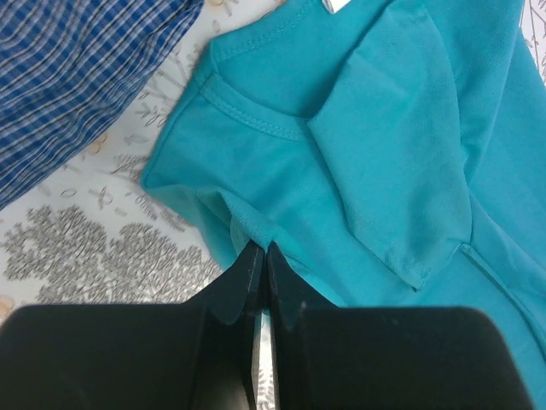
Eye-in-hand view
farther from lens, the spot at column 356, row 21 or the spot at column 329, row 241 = spot at column 329, row 241
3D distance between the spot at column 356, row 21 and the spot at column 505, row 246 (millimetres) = 184
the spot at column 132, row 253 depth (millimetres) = 204
